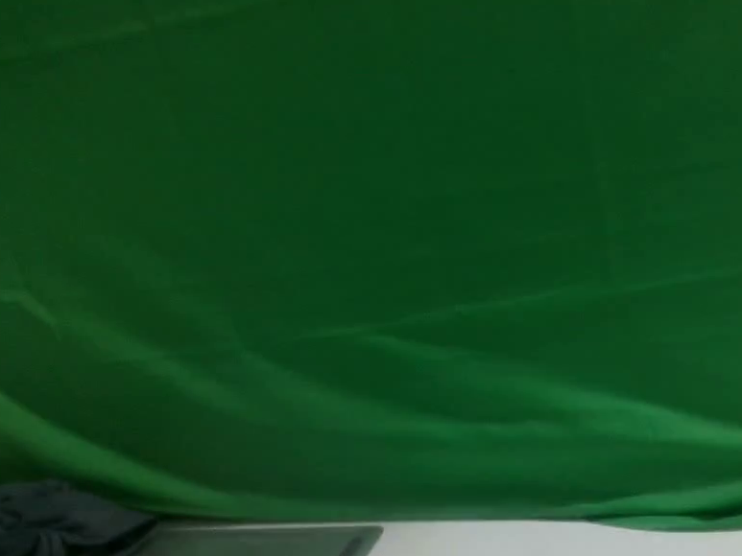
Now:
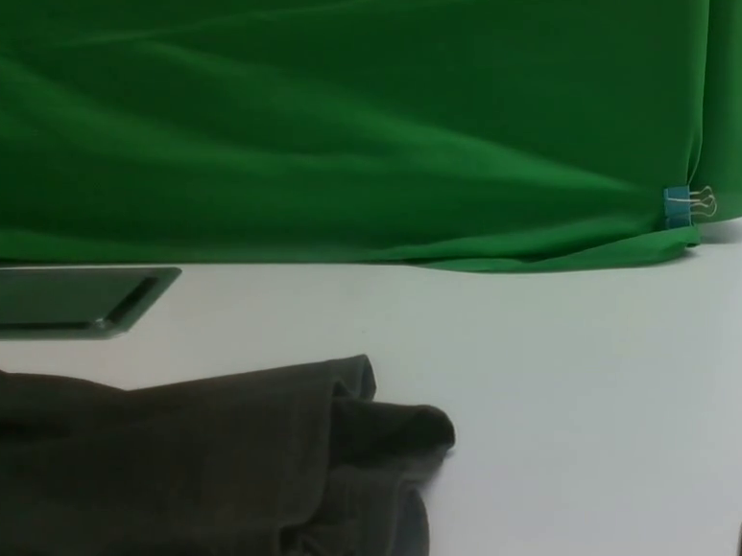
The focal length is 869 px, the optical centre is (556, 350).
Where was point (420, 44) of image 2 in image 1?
[599, 326]
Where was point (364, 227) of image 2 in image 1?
[546, 487]
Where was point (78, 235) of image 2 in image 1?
[297, 497]
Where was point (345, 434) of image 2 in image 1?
out of view
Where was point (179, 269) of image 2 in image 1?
[381, 528]
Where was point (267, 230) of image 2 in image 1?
[459, 490]
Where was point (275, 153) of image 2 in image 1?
[468, 423]
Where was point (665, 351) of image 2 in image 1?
out of view
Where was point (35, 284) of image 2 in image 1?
[260, 545]
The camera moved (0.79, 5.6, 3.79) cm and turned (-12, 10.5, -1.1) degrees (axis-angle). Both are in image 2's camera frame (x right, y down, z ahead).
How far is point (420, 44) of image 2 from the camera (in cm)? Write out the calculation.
In image 1: (599, 326)
Lens distortion: small
Corrected for the turn = (599, 326) rotated by (12, -10.5, 1.1) degrees = (440, 138)
Shift in y = 138 - 44 = 94 px
Pixels from centre = 138 - 350 = -212 px
Depth = (focal length · move down - pixels from centre · move ahead) / shift = (869 · 5.6 - (-212) · 3.79) / 94 = (4866.4 - (-803.48)) / 94 = 5669.88 / 94 = 60.3 cm
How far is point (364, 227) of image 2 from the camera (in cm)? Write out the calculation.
In image 1: (546, 487)
Lens distortion: small
Corrected for the turn = (546, 487) rotated by (12, -10.5, 1.1) degrees = (384, 302)
Shift in y = 302 - 227 = 75 px
Pixels from centre = 302 - 350 = -48 px
Depth = (focal length · move down - pixels from centre · move ahead) / shift = (869 · 5.6 - (-48) · 3.79) / 75 = (4866.4 - (-181.92)) / 75 = 5048.32 / 75 = 67.3 cm
